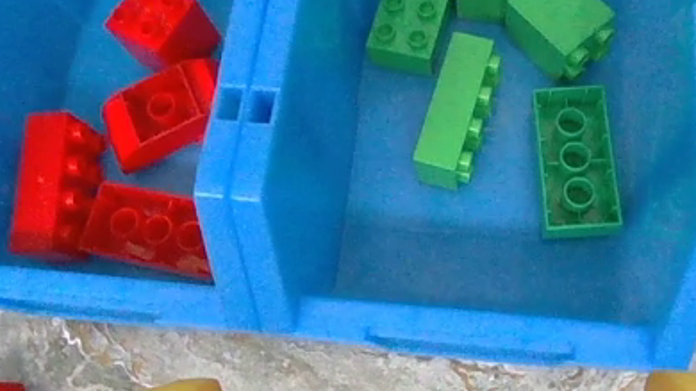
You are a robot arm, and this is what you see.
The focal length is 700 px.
In standard image coordinates, is the x value of the red lego at (161, 20) greater than half the image width?
[A] yes
[B] no
B
Of the right or left border of the picture, which does the red lego at (161, 20) sit nearer to?
[A] left
[B] right
A
